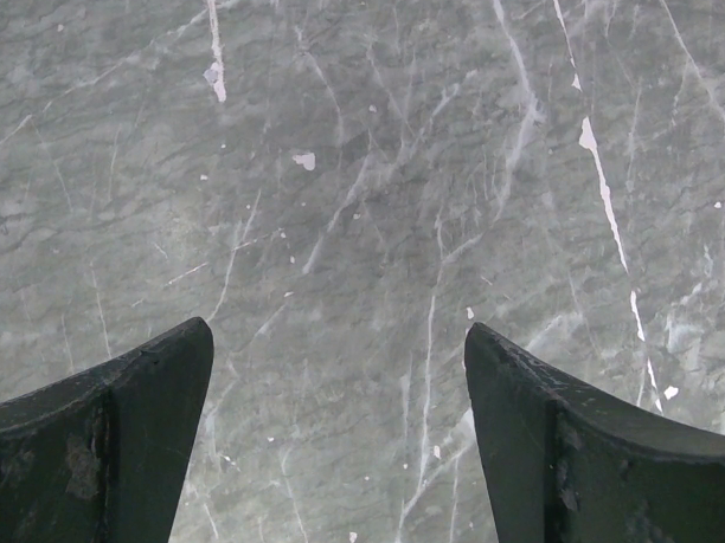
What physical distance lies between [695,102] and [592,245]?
4.73 inches

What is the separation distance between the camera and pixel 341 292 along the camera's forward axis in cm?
30.5

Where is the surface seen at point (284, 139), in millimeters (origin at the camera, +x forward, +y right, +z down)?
(316, -48, -82)

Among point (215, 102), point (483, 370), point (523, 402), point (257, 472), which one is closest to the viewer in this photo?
point (523, 402)

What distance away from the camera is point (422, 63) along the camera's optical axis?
32.5 centimetres

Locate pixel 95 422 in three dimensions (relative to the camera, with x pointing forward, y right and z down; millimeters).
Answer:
(82, -43, 25)

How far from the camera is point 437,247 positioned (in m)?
0.311

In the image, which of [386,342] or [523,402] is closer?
[523,402]

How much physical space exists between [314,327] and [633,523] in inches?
9.80

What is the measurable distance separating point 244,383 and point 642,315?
0.793 ft

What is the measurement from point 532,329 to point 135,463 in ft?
0.833

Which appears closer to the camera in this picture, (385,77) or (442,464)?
(442,464)

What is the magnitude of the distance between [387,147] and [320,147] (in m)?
0.042

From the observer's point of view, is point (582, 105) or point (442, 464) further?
point (582, 105)

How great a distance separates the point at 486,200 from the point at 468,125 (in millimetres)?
49

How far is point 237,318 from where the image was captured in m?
0.301

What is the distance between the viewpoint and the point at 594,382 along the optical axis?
304mm

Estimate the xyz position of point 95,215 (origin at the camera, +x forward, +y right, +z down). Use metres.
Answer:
(0.306, -0.161, -0.034)

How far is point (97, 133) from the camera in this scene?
12.30 inches

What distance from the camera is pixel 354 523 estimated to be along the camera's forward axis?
0.948ft

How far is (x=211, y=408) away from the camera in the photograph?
29.4cm

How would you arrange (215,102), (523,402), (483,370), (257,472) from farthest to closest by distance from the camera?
(215,102) > (257,472) > (483,370) > (523,402)

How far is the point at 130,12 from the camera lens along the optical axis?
323 mm
